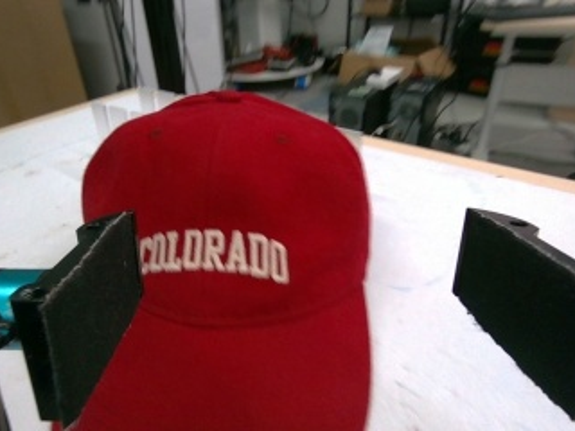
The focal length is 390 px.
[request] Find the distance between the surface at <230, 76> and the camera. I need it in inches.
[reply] about 118.1 inches
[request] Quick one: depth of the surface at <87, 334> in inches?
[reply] about 2.8 inches
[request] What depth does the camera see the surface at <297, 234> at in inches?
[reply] about 7.6 inches
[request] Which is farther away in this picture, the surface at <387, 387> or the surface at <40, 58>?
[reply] the surface at <40, 58>
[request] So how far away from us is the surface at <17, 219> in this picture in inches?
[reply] about 13.2 inches
